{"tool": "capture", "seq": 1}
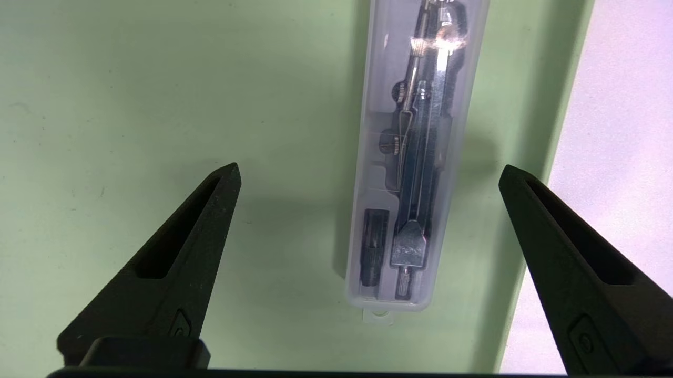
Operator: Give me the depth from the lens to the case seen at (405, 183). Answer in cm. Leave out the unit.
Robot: 12.5
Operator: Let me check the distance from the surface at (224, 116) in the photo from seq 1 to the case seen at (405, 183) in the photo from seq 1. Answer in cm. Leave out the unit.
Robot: 7.3
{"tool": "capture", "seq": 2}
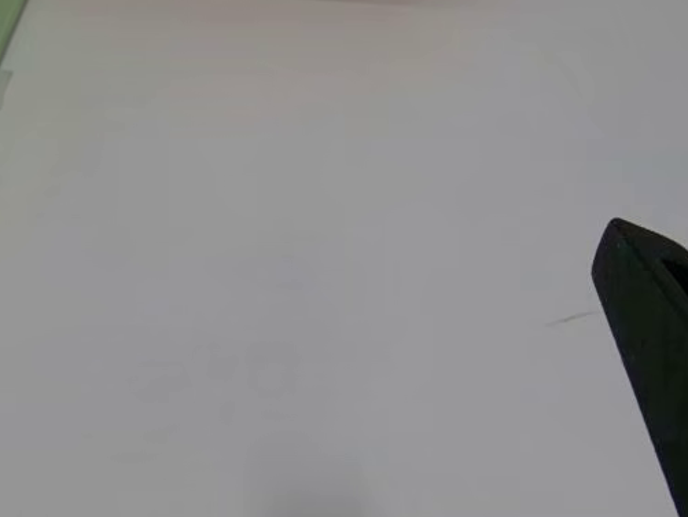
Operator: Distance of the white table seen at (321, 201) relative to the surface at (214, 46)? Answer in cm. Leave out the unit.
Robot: 11.1
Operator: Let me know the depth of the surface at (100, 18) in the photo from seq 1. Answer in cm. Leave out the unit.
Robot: 11.8
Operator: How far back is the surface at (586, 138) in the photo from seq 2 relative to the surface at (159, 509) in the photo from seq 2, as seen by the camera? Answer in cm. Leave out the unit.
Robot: 15.8
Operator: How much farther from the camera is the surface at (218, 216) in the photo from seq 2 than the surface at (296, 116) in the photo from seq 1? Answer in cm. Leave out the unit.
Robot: 16.5
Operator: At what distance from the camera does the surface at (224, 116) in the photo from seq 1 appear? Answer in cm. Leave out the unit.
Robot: 12.9
